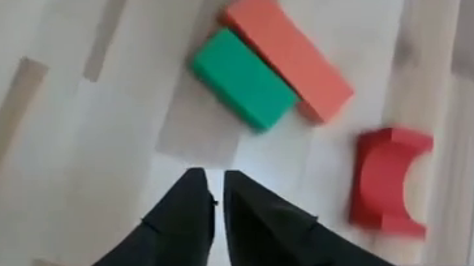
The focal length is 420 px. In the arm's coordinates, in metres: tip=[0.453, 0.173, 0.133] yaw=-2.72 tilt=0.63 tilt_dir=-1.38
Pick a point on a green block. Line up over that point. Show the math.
Green block: at (241, 78)
Spot straight below the gripper: (160, 205)
Offset right in the image ≈ 0.044 m
Offset up in the image ≈ 0.070 m
Image right, in the arm's axes = (cos(yaw), sin(yaw)) = (cos(-2.72), sin(-2.72)) = (-0.912, -0.409)
Image up, in the arm's axes = (-sin(yaw), cos(yaw)) = (0.409, -0.912)
Move = offset right × image right + offset up × image up = 0.044 × (-0.912, -0.409) + 0.070 × (0.409, -0.912) = (-0.011, -0.082) m
Target = tip + move = (0.453, 0.173) + (-0.011, -0.082) = (0.442, 0.091) m
Length of the move = √((-0.011)² + (-0.082)²) = 0.083 m
Lined up already (within 0.02 m)? 0.083 ≥ 0.02, so no
